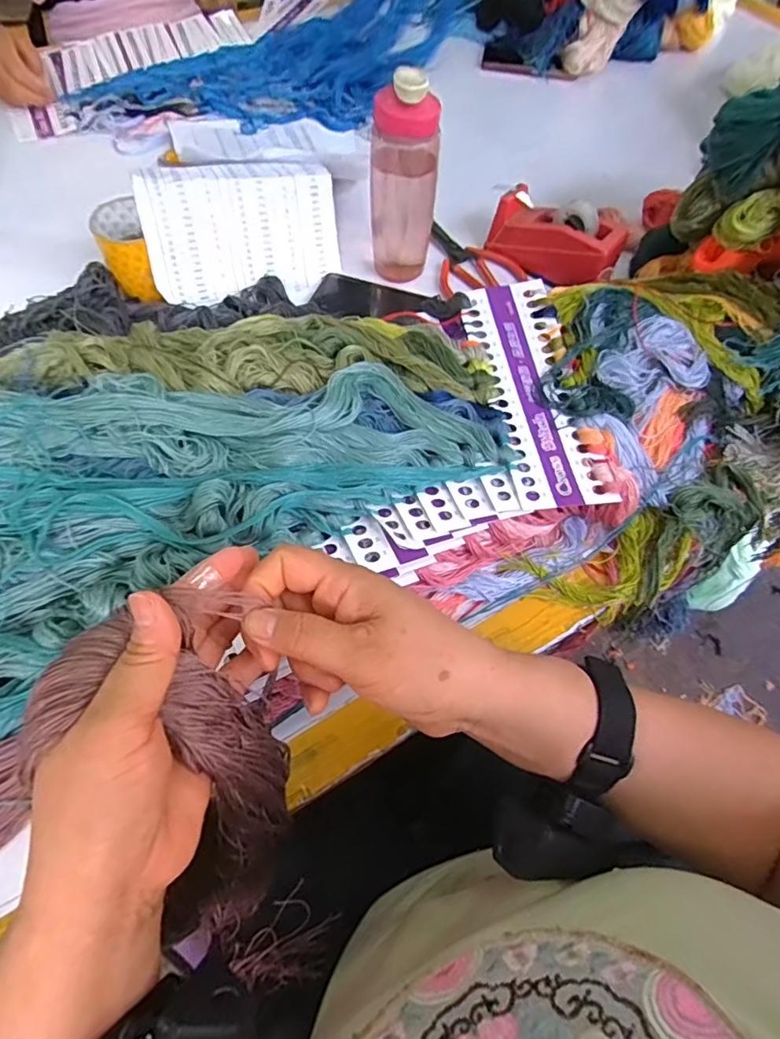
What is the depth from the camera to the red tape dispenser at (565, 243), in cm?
63.5
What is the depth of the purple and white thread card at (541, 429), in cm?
48.1
